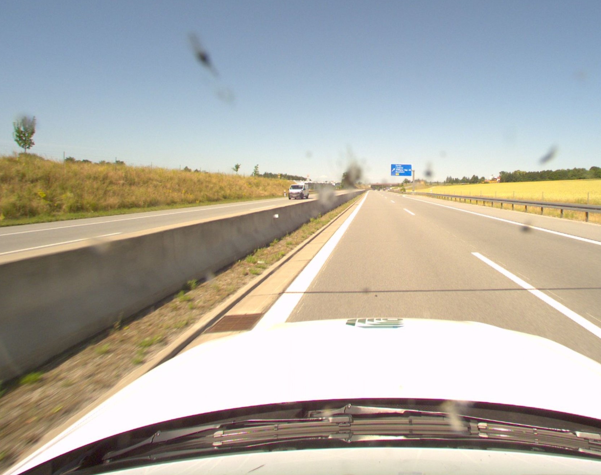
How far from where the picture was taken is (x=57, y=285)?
392 cm

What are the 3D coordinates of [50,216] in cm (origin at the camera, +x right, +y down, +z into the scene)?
(-1189, -121, 1992)

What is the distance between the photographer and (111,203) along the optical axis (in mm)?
27895

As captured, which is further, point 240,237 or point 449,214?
point 449,214

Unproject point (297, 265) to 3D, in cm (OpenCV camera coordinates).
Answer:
(0, 55, 743)

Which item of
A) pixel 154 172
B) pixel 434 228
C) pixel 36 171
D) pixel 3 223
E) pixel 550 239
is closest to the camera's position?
pixel 550 239

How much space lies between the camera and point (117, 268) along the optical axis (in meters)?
4.69

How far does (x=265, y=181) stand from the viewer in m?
73.0

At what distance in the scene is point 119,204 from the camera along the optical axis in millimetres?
28766

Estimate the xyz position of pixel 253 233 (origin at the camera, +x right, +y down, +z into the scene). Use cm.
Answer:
(-107, -14, 911)

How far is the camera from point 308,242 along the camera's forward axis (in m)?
10.5

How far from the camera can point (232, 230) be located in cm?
788

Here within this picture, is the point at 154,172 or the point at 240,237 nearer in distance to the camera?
the point at 240,237

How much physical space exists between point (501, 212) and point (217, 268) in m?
17.3

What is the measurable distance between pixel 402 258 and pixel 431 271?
129 cm

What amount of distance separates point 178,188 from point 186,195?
139 cm

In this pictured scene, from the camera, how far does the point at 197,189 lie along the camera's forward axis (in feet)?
137

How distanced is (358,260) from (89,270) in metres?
4.63

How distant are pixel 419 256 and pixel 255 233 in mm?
4075

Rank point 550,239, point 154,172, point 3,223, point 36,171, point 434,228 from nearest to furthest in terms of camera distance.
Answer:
1. point 550,239
2. point 434,228
3. point 3,223
4. point 36,171
5. point 154,172

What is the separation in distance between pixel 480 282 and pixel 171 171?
1632 inches

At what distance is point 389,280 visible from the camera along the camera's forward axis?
5773 millimetres

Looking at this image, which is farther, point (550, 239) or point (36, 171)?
point (36, 171)
